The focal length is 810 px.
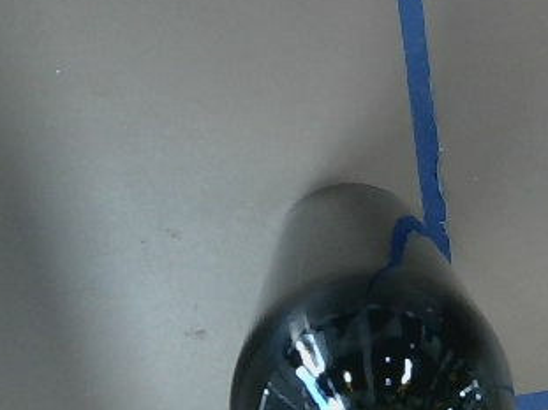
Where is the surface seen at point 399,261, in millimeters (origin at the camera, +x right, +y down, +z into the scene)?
(34, 15, 219)

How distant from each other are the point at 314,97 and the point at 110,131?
0.275 ft

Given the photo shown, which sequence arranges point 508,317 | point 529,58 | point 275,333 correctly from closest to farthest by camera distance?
1. point 275,333
2. point 529,58
3. point 508,317

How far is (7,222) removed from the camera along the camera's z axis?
1.157ft

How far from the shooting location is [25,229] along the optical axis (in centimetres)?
35.3

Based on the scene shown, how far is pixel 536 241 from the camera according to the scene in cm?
34.1

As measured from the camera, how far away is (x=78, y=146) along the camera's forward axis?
13.57 inches

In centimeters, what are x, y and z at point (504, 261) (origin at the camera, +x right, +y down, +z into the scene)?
(10.0, 2.4, 34.3)

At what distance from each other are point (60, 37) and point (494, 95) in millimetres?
174

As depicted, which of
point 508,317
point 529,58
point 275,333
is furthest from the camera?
point 508,317

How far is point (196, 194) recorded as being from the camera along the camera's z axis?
0.346 metres

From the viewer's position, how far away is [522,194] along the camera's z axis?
0.337 metres

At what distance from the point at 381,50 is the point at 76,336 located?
0.583 feet

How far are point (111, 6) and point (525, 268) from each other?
0.660 ft

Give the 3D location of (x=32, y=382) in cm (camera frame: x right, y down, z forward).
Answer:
(-10.4, 7.8, 36.6)

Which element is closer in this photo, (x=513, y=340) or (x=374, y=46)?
(x=374, y=46)

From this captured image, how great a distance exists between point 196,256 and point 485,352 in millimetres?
179

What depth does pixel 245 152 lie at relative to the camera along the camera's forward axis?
1.118 feet

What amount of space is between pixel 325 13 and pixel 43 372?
0.195 meters

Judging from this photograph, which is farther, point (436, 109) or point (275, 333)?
point (436, 109)

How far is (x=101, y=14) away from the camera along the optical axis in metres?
0.334

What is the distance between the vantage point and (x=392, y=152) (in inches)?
13.27

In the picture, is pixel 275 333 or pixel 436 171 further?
pixel 436 171
